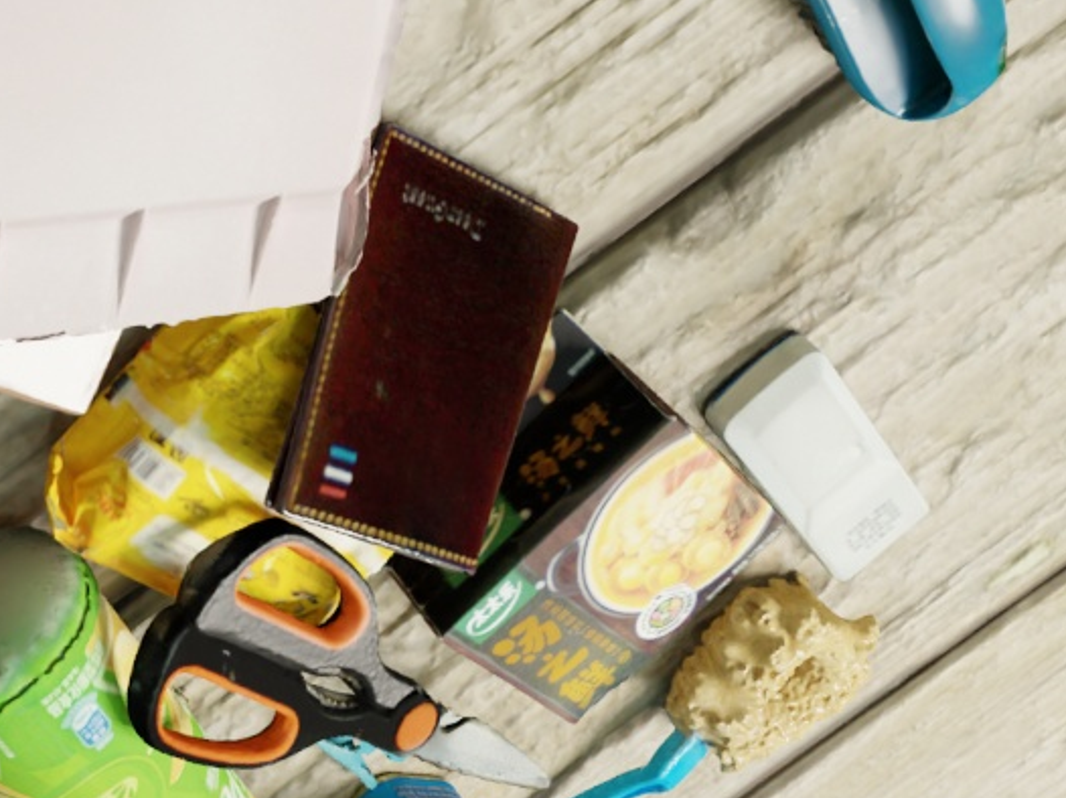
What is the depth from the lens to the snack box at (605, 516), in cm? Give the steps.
Edges: (671, 408), (456, 649)
Physical size across the line of sight ≈ 11.7 cm
Size in pixels = √((671 - 456)² + (649 - 408)²) = 323 px
Focal length ≈ 1860 px
Distance = focal length × physical size / size in pixels = 1860 × 11.7 / 323 = 67.4 cm
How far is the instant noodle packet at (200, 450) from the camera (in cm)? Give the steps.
Edges: (171, 325), (171, 595)
Physical size across the line of sight ≈ 8.7 cm
Size in pixels = 595 - 325 = 270 px
Distance = focal length × physical size / size in pixels = 1860 × 8.7 / 270 = 59.9 cm
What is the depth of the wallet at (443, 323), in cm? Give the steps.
Edges: (480, 171), (368, 540)
Physical size across the line of sight ≈ 12.0 cm
Size in pixels = √((480 - 368)² + (540 - 171)²) = 386 px
Distance = focal length × physical size / size in pixels = 1860 × 12.0 / 386 = 57.8 cm
